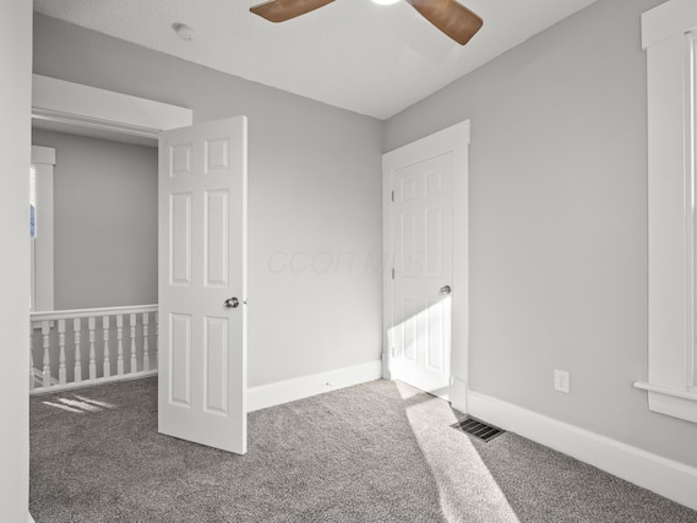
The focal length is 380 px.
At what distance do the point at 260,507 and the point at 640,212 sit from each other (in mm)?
2353

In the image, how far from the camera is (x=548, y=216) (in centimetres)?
233

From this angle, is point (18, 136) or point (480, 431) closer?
point (18, 136)

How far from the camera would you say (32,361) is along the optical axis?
350 centimetres

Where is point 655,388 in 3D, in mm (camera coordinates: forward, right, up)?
(1827, 1482, -614)

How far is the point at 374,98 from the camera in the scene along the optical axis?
3227 millimetres

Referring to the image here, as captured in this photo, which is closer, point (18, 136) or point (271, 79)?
point (18, 136)

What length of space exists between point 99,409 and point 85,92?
7.48 ft

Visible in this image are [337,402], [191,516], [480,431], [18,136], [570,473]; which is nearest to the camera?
[18,136]

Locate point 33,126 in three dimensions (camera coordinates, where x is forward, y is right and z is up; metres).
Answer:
(3.93, -3.31, 1.42)

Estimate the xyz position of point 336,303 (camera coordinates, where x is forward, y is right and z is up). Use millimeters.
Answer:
(3407, -111, -378)

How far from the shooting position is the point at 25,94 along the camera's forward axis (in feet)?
4.63

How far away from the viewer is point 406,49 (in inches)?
98.9

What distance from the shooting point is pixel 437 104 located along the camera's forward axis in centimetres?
308

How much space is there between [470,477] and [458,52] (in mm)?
2596

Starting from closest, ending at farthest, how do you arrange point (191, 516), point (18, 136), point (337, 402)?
point (18, 136) → point (191, 516) → point (337, 402)

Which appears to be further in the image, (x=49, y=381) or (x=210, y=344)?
(x=49, y=381)

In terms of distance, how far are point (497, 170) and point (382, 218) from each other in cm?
128

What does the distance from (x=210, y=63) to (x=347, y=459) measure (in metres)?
2.78

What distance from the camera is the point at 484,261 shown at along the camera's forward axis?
272cm

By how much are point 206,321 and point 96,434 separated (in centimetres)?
108

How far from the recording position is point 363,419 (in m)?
2.70

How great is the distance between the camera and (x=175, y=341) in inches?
97.1
